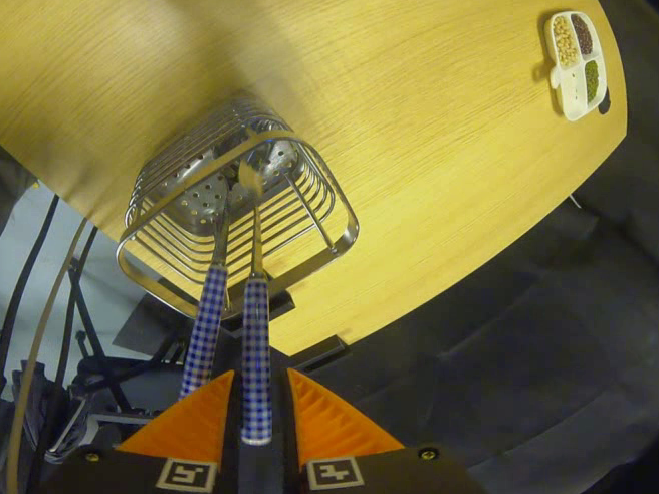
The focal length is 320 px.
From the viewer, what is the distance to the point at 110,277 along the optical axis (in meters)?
1.055

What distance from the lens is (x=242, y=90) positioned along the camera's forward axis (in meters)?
0.170

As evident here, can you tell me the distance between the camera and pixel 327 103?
0.193 m

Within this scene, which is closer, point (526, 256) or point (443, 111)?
point (443, 111)

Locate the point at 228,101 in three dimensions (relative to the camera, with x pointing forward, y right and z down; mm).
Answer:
(171, -57, -101)

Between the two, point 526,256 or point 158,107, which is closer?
point 158,107

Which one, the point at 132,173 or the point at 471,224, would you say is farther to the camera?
the point at 471,224

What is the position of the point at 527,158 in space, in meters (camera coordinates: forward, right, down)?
(0.287, 0.221, -0.103)

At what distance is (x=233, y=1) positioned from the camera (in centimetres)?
12.8

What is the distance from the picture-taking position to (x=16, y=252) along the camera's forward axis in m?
0.829

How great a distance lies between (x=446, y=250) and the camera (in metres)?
0.337

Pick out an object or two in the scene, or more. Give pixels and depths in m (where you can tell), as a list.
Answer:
- matt wood-grain table [377,41]: 0.172 m
- cutlery holder [236,202]
- divided dish [578,61]

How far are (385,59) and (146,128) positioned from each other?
0.167 m

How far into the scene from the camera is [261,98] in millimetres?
178

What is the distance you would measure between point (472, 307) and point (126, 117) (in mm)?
651

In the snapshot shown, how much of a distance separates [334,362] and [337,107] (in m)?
0.354

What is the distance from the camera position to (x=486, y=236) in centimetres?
34.6

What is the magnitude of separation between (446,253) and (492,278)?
0.332 metres
